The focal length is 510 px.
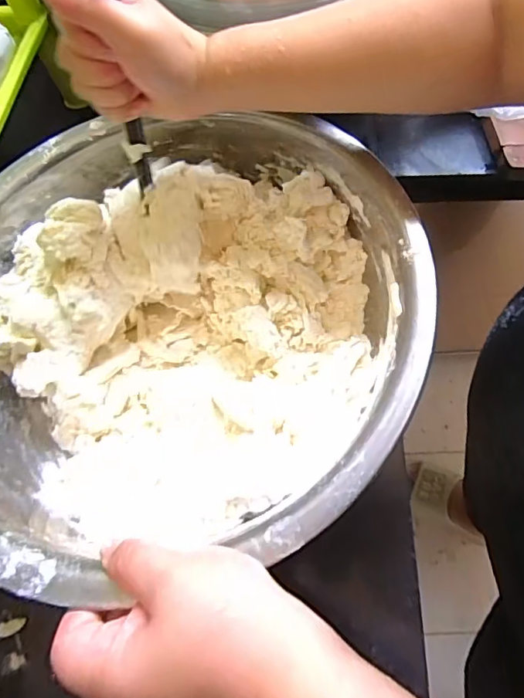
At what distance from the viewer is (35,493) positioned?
38.2 centimetres

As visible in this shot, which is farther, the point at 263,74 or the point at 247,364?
the point at 247,364

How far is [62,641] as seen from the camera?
29.0 centimetres

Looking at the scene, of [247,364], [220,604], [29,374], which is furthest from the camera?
[247,364]

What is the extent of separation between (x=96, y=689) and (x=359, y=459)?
0.15 meters

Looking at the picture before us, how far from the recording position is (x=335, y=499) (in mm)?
294

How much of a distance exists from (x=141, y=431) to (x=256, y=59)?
27.8cm

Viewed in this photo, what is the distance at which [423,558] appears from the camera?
3.719ft

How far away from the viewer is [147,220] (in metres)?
0.39

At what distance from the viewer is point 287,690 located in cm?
24.6

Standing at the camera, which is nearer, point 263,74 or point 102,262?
point 263,74

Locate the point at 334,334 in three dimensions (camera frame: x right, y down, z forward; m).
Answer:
(0.060, -0.018, 0.414)

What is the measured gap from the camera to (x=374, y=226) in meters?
0.37

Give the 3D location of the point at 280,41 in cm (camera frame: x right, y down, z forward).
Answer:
(1.0, -19.0, 27.7)

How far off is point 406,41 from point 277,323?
0.23 m

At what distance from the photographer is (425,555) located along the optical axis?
1135 millimetres

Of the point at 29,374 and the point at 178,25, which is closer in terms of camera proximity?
the point at 178,25

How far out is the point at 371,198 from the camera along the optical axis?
0.36 m

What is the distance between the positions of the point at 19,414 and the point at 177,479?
132 millimetres

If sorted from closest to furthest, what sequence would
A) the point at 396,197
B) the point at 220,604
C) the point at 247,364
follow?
1. the point at 220,604
2. the point at 396,197
3. the point at 247,364

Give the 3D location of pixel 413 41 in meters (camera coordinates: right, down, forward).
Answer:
(0.089, -0.181, 0.256)

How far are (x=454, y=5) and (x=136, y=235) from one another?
0.898ft

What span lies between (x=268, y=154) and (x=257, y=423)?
0.22 meters
